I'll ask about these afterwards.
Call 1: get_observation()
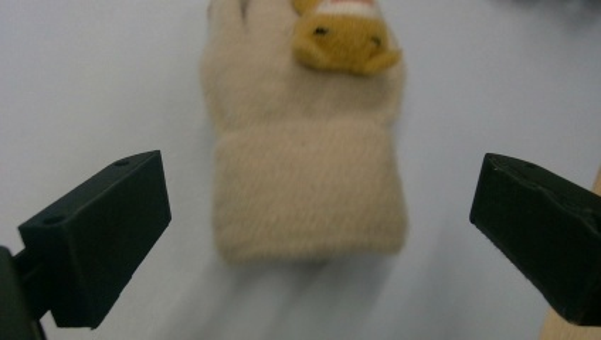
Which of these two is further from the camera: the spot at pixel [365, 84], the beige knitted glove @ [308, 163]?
spot at pixel [365, 84]
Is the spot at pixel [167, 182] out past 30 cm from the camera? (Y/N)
N
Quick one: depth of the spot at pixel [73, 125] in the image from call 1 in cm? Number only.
16.5
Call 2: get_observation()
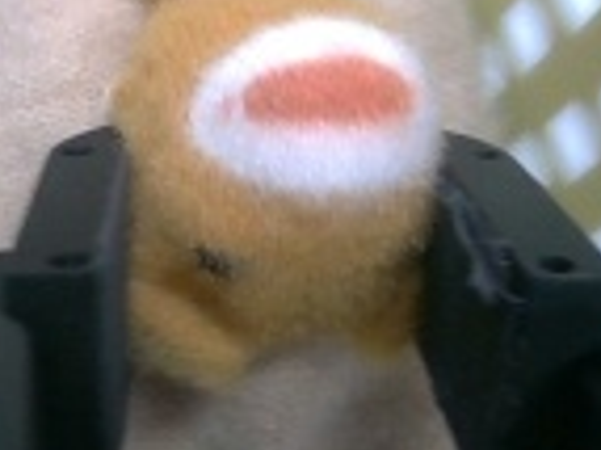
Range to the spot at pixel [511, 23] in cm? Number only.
11.8
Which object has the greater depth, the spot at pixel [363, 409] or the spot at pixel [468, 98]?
spot at pixel [468, 98]
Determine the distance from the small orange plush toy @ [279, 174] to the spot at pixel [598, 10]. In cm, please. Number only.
4.0
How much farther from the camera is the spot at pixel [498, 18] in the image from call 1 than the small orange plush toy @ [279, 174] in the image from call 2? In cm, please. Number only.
13.5
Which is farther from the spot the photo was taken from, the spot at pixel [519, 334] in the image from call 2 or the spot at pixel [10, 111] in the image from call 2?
spot at pixel [10, 111] in the image from call 2
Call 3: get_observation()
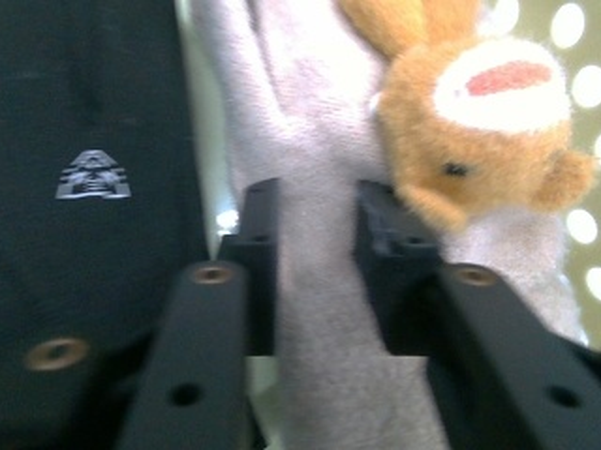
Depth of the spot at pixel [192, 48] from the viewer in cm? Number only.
13.4
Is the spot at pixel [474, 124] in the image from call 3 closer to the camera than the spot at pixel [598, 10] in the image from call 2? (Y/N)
Y
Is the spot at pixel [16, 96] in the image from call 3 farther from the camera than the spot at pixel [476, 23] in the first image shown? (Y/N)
N
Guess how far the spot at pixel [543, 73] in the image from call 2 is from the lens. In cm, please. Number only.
11.5
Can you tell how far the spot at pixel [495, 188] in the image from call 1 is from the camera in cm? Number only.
7.6
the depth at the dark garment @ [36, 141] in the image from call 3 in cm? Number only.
10.1
